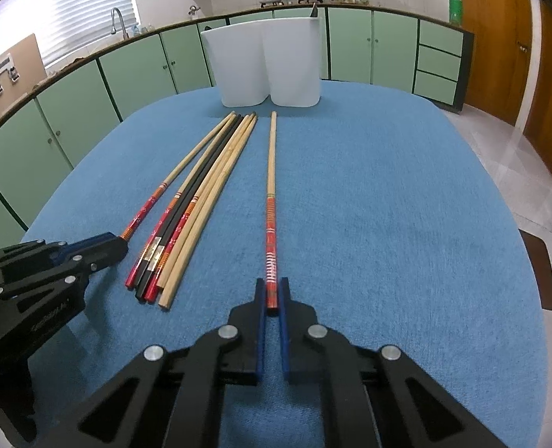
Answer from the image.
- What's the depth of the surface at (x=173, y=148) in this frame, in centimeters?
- About 25.0 centimeters.
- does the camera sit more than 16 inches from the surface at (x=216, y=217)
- No.
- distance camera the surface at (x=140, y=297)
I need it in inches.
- About 4.9 inches.
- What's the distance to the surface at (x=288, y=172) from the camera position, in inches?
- About 7.6 inches.
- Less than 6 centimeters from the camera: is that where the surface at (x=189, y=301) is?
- No.
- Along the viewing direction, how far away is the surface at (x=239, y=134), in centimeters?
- About 23.7 centimeters.
